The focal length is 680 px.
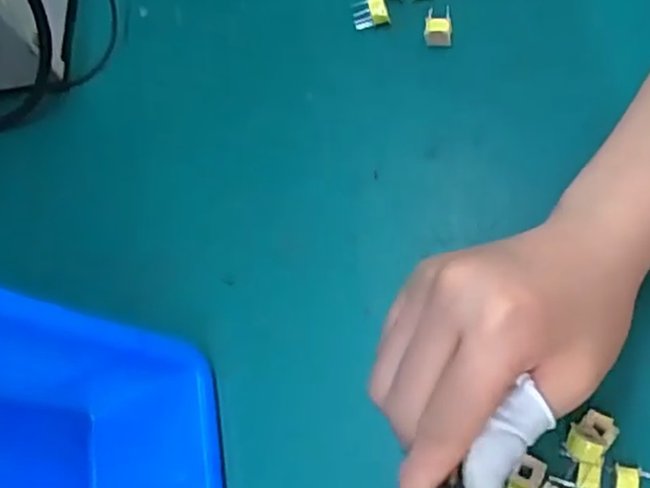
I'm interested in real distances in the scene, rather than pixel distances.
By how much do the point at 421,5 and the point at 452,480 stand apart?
0.322 meters

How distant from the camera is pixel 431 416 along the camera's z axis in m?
0.232

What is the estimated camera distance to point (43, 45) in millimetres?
440

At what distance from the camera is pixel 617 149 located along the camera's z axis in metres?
0.289

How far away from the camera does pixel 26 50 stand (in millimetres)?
443

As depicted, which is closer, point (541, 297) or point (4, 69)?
point (541, 297)

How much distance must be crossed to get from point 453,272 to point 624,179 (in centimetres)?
10.0

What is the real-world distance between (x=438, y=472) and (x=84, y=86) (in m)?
0.361

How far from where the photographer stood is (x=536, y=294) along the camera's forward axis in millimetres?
223

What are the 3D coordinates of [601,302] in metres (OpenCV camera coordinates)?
(0.103, 0.022, 0.237)

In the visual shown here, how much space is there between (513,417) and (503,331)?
3.6cm

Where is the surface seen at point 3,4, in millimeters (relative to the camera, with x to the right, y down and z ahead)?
(-174, -136, 423)

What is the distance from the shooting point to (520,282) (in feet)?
0.743

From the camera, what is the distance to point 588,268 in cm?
23.7

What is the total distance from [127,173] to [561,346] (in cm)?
29.8

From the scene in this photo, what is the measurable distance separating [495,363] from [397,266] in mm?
156

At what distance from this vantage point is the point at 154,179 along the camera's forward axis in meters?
0.439

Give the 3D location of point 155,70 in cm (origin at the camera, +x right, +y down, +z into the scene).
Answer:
(-10.5, -11.5, 47.5)

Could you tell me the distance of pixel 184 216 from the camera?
0.424m
